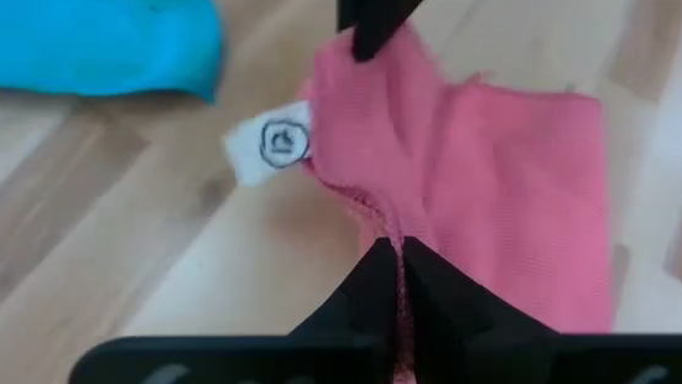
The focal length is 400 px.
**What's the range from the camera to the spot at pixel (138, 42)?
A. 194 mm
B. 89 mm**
A

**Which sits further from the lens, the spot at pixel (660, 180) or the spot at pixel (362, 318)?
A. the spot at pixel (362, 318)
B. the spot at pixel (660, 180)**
B

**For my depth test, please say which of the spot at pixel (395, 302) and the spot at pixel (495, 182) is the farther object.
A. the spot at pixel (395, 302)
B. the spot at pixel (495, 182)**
B

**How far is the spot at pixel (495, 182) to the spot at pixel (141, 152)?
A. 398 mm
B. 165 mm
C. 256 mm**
B

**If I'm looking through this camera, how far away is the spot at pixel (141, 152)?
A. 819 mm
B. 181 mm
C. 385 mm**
B

